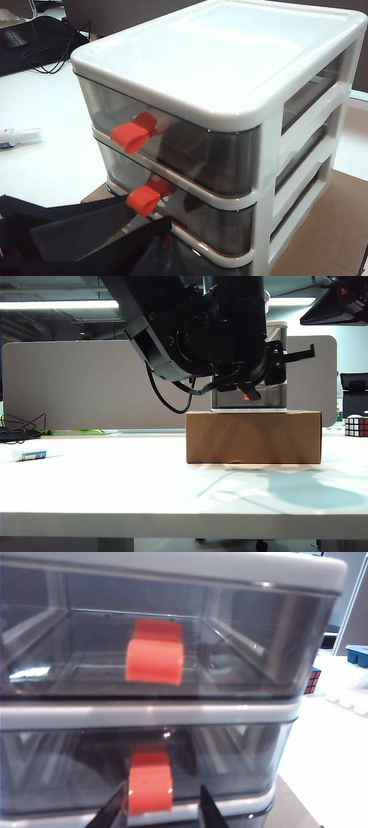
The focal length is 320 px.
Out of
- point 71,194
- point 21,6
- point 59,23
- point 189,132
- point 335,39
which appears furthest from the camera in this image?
point 21,6

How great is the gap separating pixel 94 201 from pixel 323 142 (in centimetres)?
17.9

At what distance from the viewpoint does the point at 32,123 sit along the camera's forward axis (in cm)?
62.8

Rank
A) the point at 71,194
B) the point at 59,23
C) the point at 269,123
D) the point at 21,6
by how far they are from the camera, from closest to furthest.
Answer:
the point at 269,123, the point at 71,194, the point at 59,23, the point at 21,6

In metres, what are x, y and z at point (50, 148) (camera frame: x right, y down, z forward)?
(-0.224, 0.018, 0.556)

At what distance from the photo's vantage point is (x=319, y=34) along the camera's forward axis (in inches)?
7.82

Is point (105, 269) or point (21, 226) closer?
point (105, 269)

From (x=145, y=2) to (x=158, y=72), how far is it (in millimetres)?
659

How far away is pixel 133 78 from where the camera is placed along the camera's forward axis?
17.2 cm

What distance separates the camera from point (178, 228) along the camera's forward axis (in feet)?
0.71

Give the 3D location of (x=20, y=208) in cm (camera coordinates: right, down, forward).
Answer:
(-9.6, 4.2, 19.7)

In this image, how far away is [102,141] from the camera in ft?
0.75

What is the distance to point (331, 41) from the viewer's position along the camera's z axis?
188mm

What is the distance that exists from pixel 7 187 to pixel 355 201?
460mm

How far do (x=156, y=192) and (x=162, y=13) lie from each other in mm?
628

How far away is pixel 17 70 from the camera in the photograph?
82.7cm

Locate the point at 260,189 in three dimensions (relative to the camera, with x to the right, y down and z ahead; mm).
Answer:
(40, 27, 167)

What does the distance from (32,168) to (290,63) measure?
466 millimetres

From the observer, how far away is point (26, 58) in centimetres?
84.2

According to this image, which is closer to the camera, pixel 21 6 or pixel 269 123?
pixel 269 123

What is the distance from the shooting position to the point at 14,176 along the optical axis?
1.667ft

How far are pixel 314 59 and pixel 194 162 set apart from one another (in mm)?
85

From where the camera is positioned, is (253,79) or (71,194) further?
(71,194)
